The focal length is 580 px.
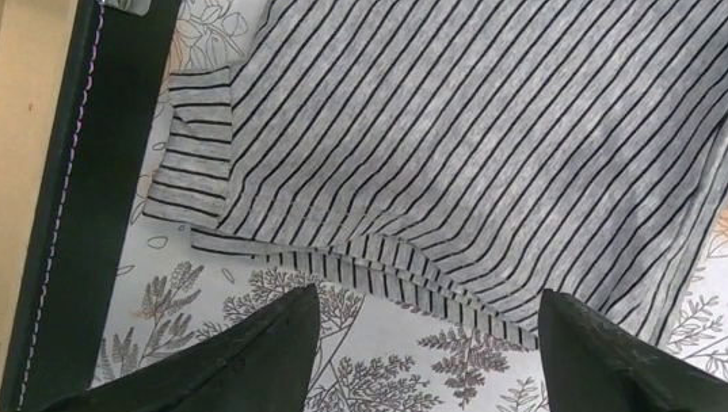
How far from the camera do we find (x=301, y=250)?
23.6cm

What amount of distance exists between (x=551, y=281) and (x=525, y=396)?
0.049 meters

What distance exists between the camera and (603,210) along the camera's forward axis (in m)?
0.212

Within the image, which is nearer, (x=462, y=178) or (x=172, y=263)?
(x=462, y=178)

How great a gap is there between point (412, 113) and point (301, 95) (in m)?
0.043

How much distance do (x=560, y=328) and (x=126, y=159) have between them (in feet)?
0.584

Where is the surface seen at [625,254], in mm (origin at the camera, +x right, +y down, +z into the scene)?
(100, 18, 212)

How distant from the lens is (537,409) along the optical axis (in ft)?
0.743

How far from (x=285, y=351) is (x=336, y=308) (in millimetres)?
113

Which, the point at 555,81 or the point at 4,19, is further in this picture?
the point at 4,19

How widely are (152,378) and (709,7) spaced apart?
21.1 cm

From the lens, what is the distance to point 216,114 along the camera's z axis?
9.28 inches

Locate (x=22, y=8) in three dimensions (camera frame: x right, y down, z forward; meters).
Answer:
(-0.129, -0.075, 0.240)

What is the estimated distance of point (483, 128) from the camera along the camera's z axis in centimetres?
21.9

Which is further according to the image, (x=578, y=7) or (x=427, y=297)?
(x=427, y=297)

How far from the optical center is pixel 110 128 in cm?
21.6

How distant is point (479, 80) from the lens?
216 mm

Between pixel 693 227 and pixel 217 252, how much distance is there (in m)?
0.185

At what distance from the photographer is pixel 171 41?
0.769 ft

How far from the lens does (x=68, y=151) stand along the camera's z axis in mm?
198

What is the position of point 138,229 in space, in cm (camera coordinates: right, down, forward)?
(-9.0, 1.0, 24.8)

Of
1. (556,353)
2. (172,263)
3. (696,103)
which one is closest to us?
(556,353)

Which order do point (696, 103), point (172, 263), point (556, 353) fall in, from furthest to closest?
point (172, 263), point (696, 103), point (556, 353)
